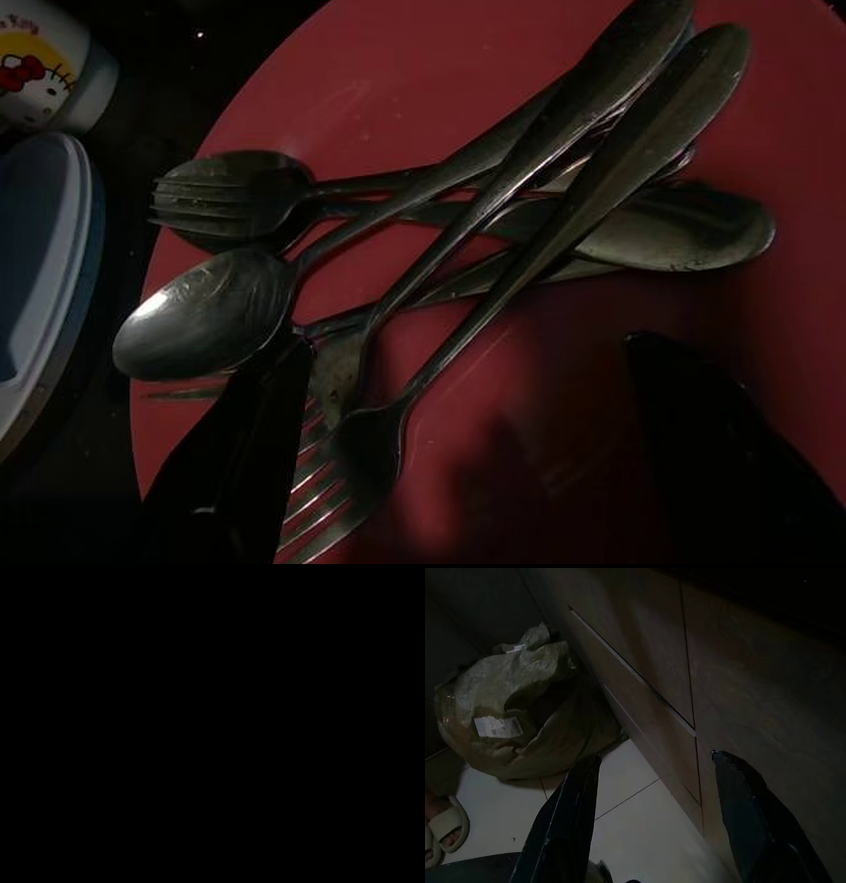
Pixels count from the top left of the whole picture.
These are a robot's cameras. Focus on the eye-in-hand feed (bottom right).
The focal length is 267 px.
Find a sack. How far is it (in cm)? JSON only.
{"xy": [518, 713], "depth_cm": 76.1}
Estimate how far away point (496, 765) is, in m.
0.871
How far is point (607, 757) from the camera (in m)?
1.029
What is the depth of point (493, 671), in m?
0.778
